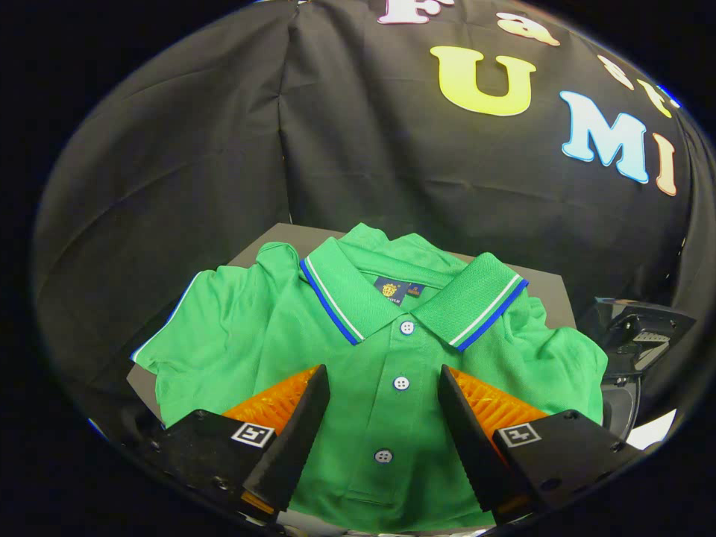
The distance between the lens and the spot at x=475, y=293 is 15cm.
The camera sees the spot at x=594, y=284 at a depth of 60cm.
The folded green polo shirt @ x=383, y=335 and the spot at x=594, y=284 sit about 99cm from each other.
